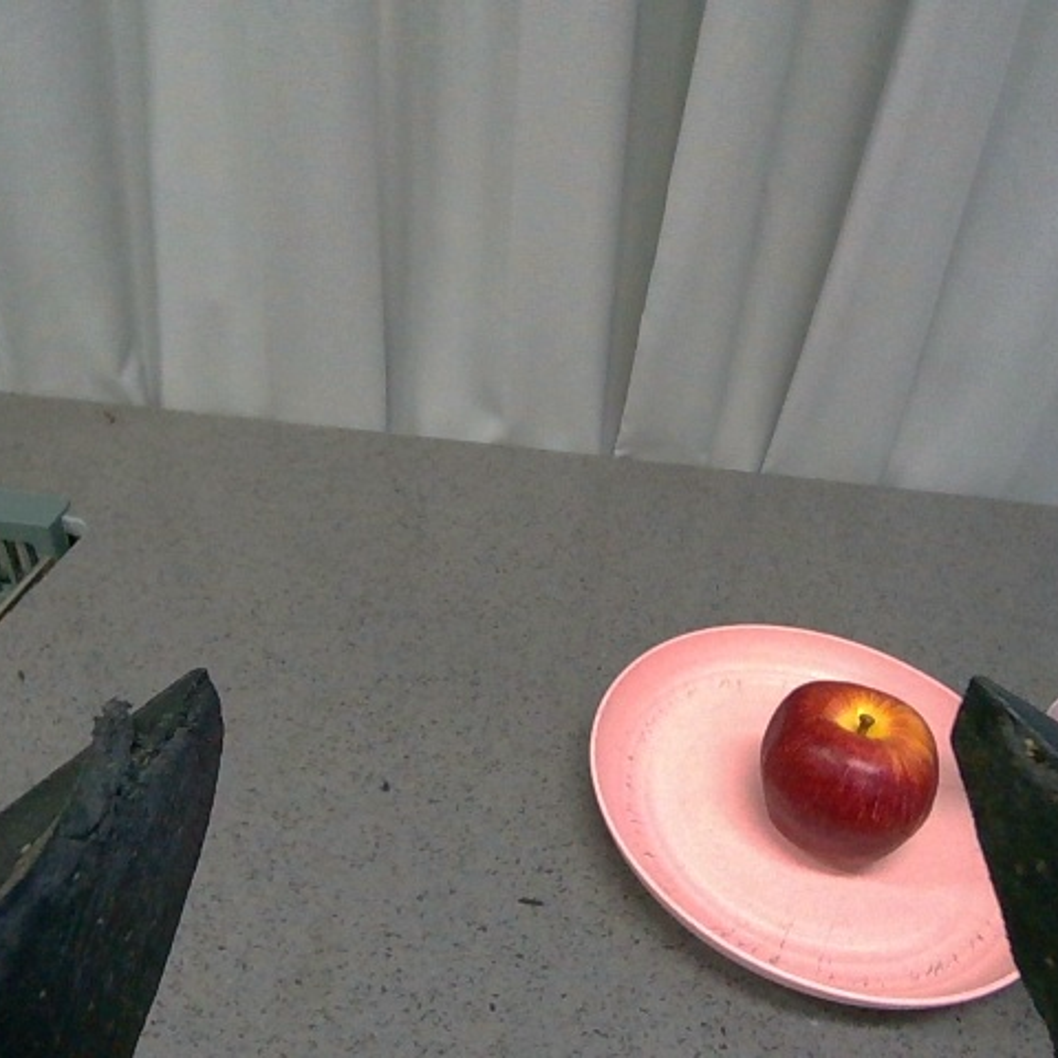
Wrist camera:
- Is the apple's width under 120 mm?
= Yes.
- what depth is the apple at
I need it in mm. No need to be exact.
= 381
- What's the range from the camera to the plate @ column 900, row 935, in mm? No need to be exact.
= 389
